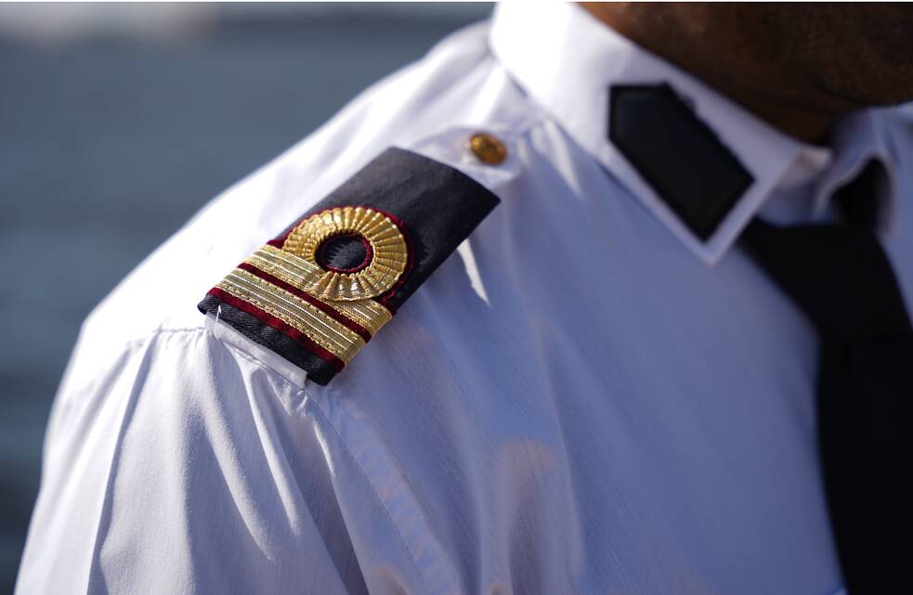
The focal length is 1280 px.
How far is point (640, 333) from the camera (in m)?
0.45
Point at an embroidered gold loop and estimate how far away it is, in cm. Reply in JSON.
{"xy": [359, 279], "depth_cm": 40.0}
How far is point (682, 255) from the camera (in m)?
0.48
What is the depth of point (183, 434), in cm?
39.0
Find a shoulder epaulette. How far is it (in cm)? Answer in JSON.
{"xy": [351, 260], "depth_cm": 40.5}
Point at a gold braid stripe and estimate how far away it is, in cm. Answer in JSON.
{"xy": [294, 313], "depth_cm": 39.0}
